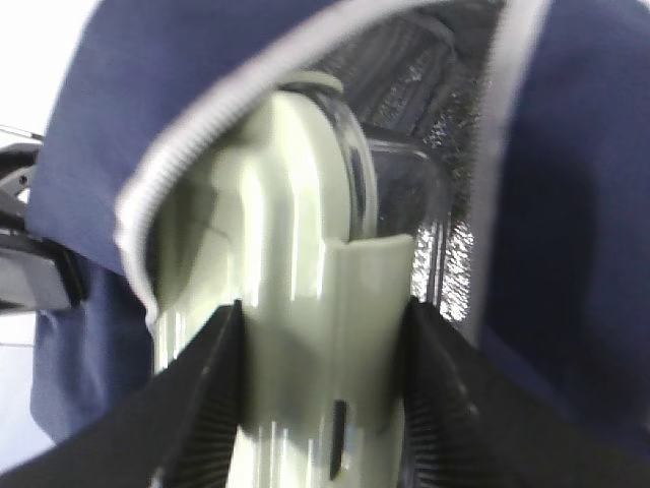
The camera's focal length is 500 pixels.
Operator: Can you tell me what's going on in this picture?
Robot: A gripper with dark ribbed fingers is reaching to a pale green container in an open navy bag with light trim and a shiny silvery lining.
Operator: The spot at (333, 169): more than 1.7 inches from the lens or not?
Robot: yes
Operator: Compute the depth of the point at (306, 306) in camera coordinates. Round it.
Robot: Approximately 4 inches.
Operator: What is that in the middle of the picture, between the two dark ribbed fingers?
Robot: It looks like a pale green plastic container with rounded edges.
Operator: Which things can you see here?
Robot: gripper fingers, pale green container, navy bag, black clip-like part
